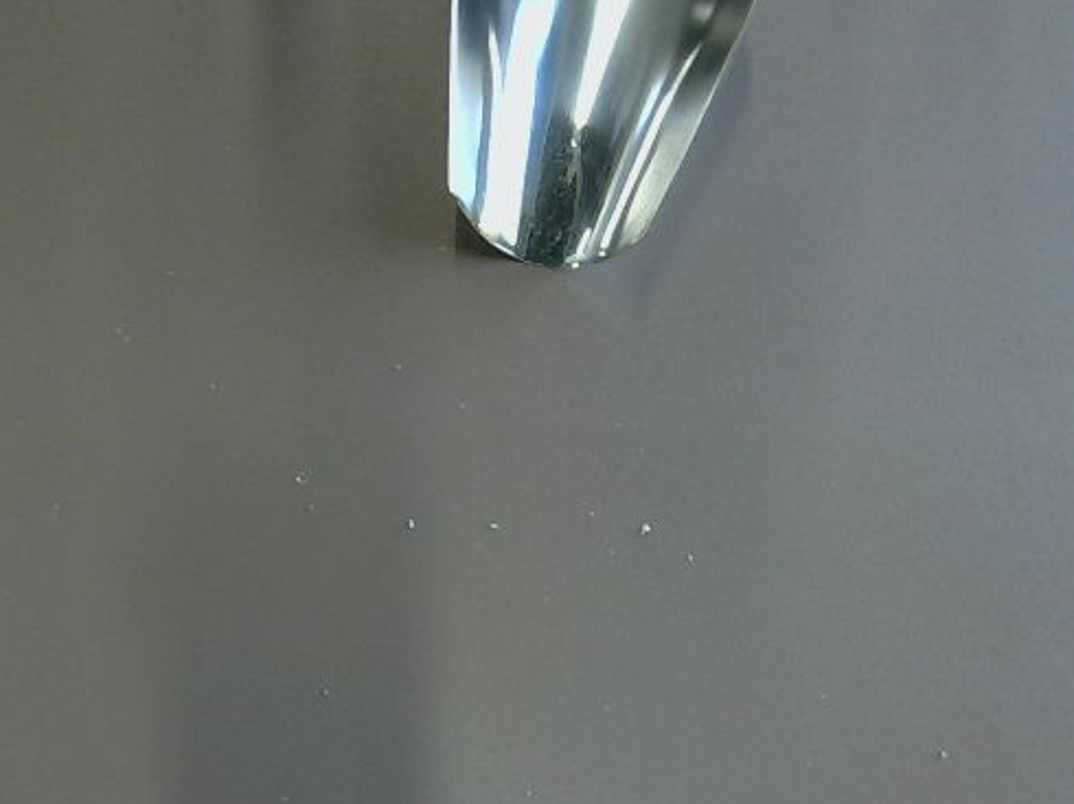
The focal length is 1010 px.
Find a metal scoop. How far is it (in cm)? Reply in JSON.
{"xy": [595, 29], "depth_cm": 33.1}
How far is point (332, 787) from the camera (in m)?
0.35
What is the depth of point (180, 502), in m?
0.36
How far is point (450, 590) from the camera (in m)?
0.35
